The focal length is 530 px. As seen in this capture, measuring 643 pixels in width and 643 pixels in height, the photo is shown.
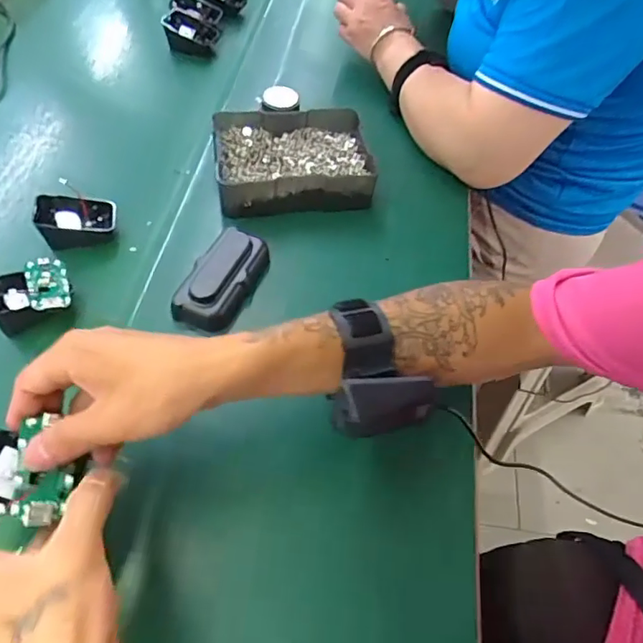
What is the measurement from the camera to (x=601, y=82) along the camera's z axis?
0.496 m

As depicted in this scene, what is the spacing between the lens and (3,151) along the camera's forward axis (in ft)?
1.951

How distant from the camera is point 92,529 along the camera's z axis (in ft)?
0.883

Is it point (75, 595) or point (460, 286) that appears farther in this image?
point (460, 286)

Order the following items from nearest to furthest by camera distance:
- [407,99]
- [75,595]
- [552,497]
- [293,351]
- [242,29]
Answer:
1. [75,595]
2. [293,351]
3. [407,99]
4. [242,29]
5. [552,497]

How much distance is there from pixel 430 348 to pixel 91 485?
0.732 feet

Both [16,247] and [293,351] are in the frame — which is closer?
[293,351]

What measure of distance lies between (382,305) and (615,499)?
3.243 feet

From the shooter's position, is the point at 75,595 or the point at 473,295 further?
the point at 473,295

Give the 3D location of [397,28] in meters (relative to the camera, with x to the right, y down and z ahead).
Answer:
(0.095, -0.365, 0.658)

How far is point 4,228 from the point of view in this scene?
0.529 meters

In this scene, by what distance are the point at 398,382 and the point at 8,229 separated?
43.0cm

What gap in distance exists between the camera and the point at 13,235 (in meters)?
0.523

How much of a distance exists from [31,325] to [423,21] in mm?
739

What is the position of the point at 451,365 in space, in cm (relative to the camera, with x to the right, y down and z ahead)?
(9.0, 3.1, 36.7)

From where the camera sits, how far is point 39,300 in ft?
1.434

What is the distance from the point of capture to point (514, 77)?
0.520 m

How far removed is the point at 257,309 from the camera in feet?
1.592

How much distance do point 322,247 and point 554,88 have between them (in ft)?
0.867

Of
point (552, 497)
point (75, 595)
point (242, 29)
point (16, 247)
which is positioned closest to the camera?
point (75, 595)

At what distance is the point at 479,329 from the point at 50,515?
0.950 ft

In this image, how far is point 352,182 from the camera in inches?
20.84

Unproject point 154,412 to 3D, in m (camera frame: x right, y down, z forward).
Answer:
(-0.092, 0.050, 0.292)
